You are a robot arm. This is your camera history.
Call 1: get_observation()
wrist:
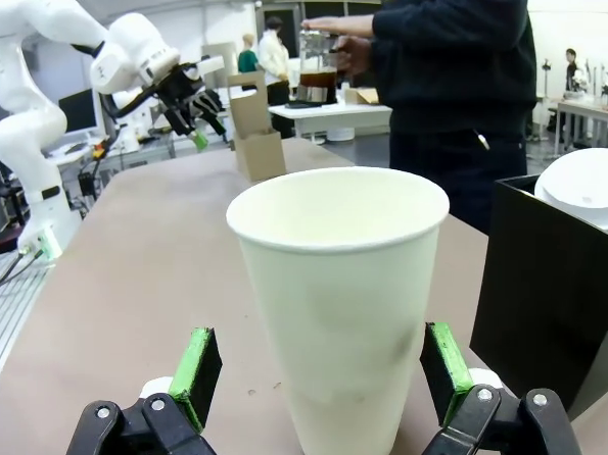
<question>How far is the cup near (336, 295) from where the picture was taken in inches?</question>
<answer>5 in.</answer>
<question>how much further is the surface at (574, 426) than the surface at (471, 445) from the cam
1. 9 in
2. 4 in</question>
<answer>2. 4 in</answer>
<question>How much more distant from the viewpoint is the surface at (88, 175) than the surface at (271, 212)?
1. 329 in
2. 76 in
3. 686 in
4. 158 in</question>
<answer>2. 76 in</answer>
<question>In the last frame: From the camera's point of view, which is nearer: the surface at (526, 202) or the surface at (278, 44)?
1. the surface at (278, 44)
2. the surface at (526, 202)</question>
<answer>2. the surface at (526, 202)</answer>
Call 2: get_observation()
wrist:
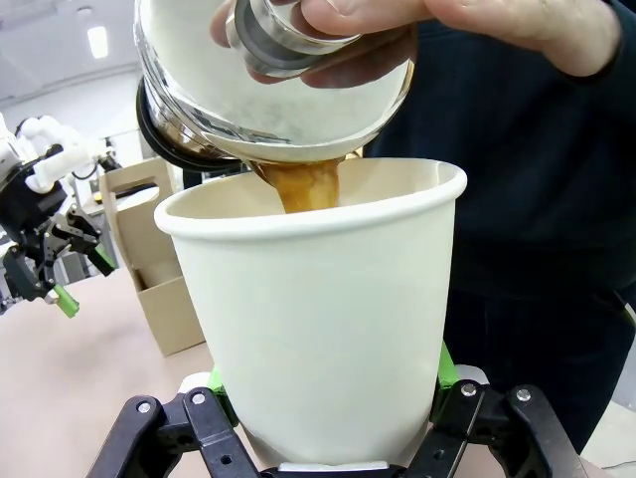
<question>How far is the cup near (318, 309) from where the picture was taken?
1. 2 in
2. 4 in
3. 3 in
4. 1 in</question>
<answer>3. 3 in</answer>
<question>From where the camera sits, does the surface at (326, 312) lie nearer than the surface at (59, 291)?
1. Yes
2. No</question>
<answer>1. Yes</answer>
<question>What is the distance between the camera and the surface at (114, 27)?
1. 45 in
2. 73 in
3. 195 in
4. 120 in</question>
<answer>4. 120 in</answer>
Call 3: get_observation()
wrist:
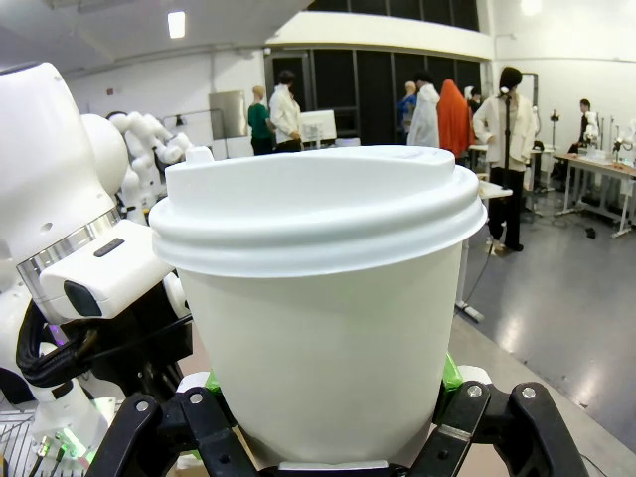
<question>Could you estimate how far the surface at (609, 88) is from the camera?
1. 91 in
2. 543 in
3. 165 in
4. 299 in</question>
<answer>3. 165 in</answer>
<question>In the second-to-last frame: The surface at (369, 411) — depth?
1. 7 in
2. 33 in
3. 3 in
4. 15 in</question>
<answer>3. 3 in</answer>
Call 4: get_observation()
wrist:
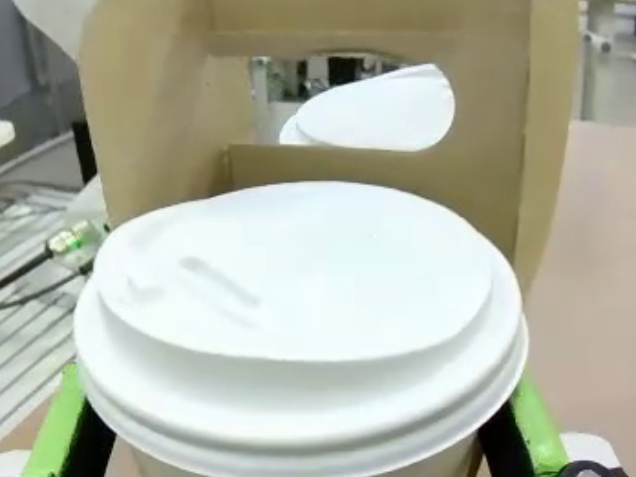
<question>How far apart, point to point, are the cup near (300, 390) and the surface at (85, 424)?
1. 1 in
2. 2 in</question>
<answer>2. 2 in</answer>
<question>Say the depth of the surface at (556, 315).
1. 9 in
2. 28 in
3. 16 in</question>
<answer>3. 16 in</answer>
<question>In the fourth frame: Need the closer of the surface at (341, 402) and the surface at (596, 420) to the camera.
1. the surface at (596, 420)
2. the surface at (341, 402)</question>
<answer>2. the surface at (341, 402)</answer>
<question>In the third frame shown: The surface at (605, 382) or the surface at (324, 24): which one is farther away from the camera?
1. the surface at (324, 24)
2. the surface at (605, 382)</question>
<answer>1. the surface at (324, 24)</answer>
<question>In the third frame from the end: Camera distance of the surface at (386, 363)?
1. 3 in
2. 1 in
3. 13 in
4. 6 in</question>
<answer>1. 3 in</answer>
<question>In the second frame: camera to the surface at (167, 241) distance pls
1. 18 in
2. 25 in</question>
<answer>1. 18 in</answer>
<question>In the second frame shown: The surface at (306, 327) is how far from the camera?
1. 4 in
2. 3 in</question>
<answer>2. 3 in</answer>
